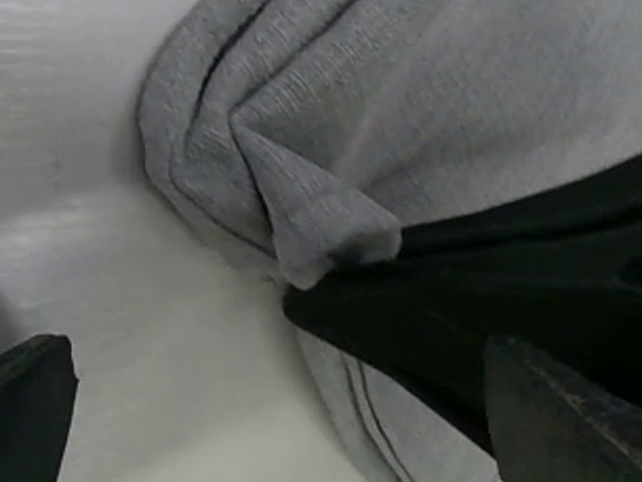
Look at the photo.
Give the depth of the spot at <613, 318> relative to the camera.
152 mm

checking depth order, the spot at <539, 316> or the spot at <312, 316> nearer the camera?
The spot at <539, 316>

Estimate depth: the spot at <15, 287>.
148 mm

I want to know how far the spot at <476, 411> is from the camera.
188 mm

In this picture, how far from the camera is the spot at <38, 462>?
126 mm

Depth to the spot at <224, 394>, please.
202 mm

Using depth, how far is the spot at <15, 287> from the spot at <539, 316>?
99 mm

